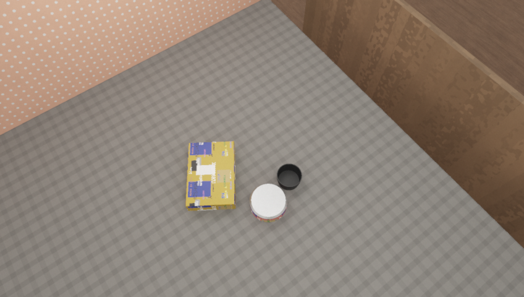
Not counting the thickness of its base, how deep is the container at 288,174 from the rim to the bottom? About 3 centimetres
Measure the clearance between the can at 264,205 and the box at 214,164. About 3 centimetres
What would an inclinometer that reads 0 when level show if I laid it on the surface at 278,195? About 0°
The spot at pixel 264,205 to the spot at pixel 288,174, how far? About 11 centimetres
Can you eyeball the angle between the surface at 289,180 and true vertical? About 90°
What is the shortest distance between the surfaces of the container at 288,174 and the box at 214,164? About 10 centimetres
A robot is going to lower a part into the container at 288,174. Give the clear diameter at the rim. About 6 centimetres
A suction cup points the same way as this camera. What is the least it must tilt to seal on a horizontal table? About 27°
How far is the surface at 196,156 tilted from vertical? About 90°
